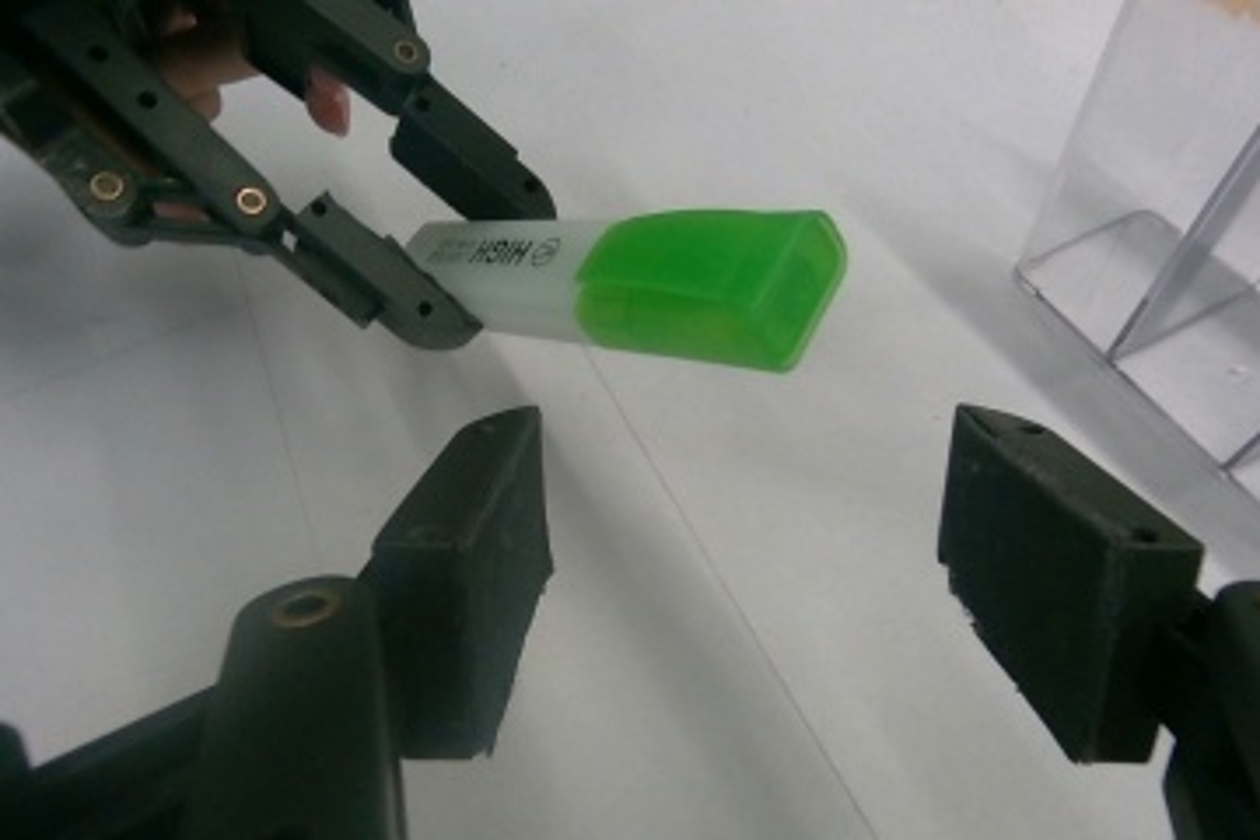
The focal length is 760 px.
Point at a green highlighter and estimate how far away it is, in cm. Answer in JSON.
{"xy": [691, 285], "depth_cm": 11.3}
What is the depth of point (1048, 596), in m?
0.08
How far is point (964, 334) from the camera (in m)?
0.23
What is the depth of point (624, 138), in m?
0.29
